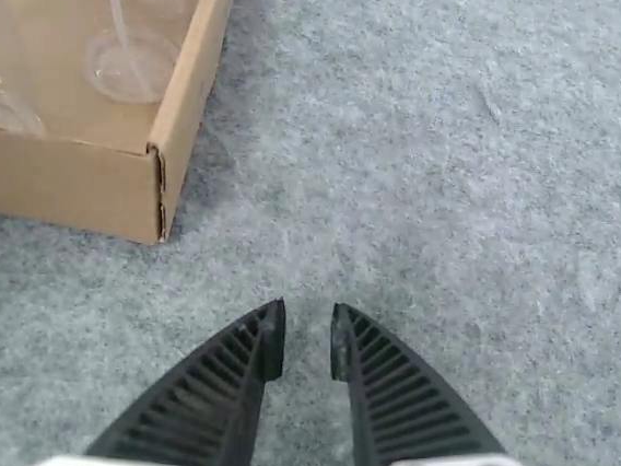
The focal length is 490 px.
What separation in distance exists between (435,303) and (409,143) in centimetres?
7.2

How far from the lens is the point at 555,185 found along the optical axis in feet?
0.710

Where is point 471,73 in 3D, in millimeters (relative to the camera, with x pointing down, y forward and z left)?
(-79, 240, -80)

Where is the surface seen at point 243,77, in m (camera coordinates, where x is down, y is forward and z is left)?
(-0.066, 0.210, 0.028)

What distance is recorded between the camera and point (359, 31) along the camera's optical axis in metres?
0.237

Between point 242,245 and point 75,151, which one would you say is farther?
point 242,245

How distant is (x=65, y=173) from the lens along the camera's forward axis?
0.135 metres

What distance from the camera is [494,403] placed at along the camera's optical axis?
166 mm

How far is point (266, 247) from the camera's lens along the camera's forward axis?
0.578ft

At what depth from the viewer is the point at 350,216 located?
0.188 m

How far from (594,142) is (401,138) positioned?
0.330ft

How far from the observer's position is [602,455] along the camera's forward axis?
0.166m

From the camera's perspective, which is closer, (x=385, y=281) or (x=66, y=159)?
(x=66, y=159)

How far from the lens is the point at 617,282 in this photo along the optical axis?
0.198m

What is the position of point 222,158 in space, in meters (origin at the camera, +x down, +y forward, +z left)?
(-0.029, 0.190, 0.034)

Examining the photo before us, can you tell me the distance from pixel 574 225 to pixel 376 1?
0.481 ft

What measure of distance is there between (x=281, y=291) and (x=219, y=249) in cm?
2.6

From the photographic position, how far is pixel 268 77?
0.213 meters
